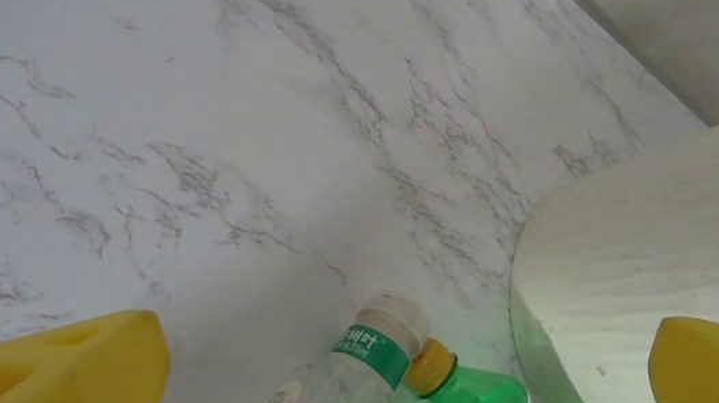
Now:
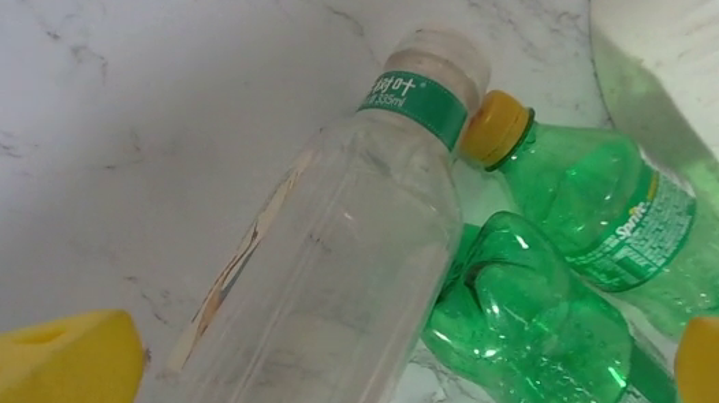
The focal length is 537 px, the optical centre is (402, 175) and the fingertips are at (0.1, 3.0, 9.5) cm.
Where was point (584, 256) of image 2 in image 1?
out of view
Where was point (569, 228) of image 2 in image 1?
out of view
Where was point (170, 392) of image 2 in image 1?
out of view
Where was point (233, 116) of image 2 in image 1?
[246, 340]
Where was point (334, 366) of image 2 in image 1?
out of view
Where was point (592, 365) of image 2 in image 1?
out of view
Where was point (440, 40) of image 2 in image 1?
[398, 306]
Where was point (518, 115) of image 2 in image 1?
[446, 361]
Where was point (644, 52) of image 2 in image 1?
[542, 317]
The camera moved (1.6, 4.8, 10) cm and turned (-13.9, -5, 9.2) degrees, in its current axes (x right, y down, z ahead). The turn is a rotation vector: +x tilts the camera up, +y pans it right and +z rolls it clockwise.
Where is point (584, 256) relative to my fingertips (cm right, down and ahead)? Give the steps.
Same point in image 1: out of view, so can't triangulate
Depth by eye: about 21.6 cm
Right of the camera = (x - centre x) * depth / focal length = (584 - 402) * 21.6 / 537 = 7.3 cm
Down from the camera = (y - centre y) * depth / focal length = (256 - 175) * 21.6 / 537 = 3.3 cm
Offset = (right, down, depth) - fingertips = (7.3, 3.3, 21.6) - (0.1, 3.0, 9.5) = (7.2, 0.3, 12.1) cm
Would the fingertips close on that exact spot? no
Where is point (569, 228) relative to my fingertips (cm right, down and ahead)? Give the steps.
Same point in image 1: out of view, so can't triangulate
Depth by eye: about 21.1 cm
Right of the camera = (x - centre x) * depth / focal length = (569 - 402) * 21.1 / 537 = 6.6 cm
Down from the camera = (y - centre y) * depth / focal length = (228 - 175) * 21.1 / 537 = 2.1 cm
Offset = (right, down, depth) - fingertips = (6.6, 2.1, 21.1) - (0.1, 3.0, 9.5) = (6.5, -0.9, 11.6) cm
Would the fingertips close on that exact spot? no
